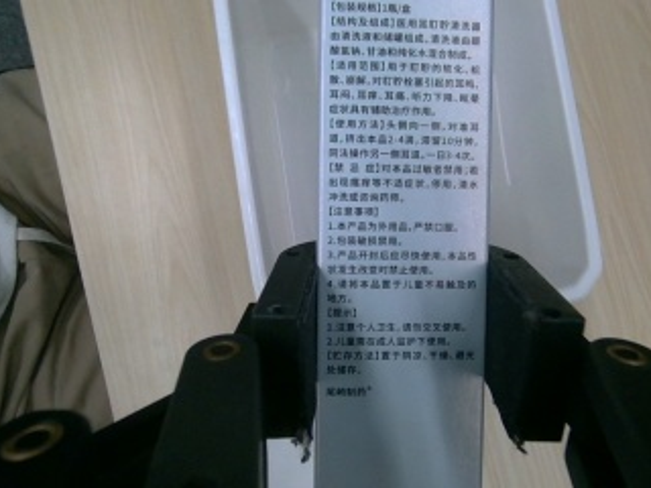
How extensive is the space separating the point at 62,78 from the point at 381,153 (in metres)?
0.361

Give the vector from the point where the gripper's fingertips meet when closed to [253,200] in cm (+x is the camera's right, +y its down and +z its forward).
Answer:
(-5.1, -2.8, 10.7)

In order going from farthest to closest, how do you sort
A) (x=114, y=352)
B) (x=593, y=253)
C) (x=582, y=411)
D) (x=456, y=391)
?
(x=114, y=352) → (x=593, y=253) → (x=456, y=391) → (x=582, y=411)

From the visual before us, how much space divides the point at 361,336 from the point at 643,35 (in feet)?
1.422

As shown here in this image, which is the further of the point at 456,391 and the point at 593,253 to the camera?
the point at 593,253

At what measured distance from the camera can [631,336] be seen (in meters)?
0.348

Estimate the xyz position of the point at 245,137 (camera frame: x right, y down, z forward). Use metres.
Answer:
(-0.039, -0.053, 0.221)

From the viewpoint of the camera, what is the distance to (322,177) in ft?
0.295

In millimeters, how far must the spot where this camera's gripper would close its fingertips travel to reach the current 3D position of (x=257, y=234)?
117

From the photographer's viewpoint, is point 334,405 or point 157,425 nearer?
point 157,425

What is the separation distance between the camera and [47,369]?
1.381ft

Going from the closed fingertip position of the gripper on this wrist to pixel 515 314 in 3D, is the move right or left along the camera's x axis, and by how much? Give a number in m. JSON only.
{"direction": "right", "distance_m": 0.017}

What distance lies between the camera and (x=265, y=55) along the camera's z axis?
1.172 feet

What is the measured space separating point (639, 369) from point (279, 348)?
55mm

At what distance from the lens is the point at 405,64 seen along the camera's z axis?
8.9 centimetres

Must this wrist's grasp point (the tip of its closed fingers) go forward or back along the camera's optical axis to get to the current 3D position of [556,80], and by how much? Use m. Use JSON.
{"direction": "forward", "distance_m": 0.114}

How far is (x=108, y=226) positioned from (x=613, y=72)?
0.434 meters

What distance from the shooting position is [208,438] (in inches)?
2.08

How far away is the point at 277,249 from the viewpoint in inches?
13.67

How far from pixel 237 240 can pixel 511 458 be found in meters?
0.277

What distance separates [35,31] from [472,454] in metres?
0.429

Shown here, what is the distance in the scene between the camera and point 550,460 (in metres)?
0.341

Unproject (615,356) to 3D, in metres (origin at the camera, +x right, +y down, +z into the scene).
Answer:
(0.045, 0.017, 0.065)

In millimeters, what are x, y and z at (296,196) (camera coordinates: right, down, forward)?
(-22, -38, 351)

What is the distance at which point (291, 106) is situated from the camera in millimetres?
357

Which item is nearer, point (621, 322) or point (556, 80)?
point (556, 80)

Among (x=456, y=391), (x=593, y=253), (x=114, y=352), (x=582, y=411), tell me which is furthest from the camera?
(x=114, y=352)
